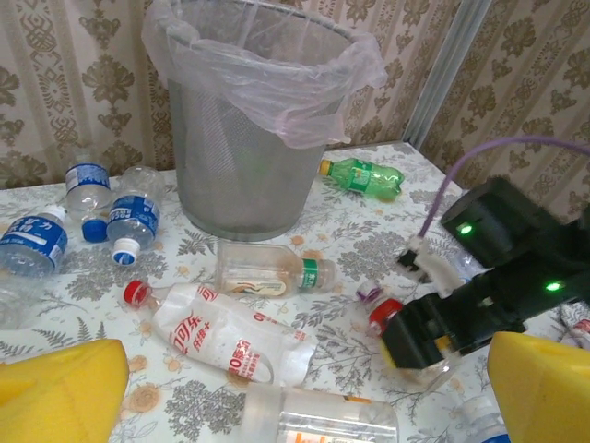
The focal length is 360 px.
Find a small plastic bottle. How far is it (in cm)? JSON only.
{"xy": [134, 217], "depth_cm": 46.4}
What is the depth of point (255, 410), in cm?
33.3
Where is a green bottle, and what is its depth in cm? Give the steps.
Pixel: (357, 175)
Edge pixels: (357, 191), (364, 161)
Size in the image = √((364 − 357)² + (191 − 161)²) = 31 px
True size ≈ 5.7 cm
Depth = focal length × true size / size in the image = 360 × 5.7 / 31 = 66.2 cm
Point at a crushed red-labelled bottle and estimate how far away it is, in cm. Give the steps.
Pixel: (207, 325)
Edge pixels: (124, 291), (307, 368)
Size in the image = √((307 − 124)² + (368 − 291)²) = 199 px
True size ≈ 23.4 cm
Depth = focal length × true size / size in the image = 360 × 23.4 / 199 = 42.3 cm
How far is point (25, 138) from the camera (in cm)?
51.3
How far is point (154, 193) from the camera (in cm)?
52.0
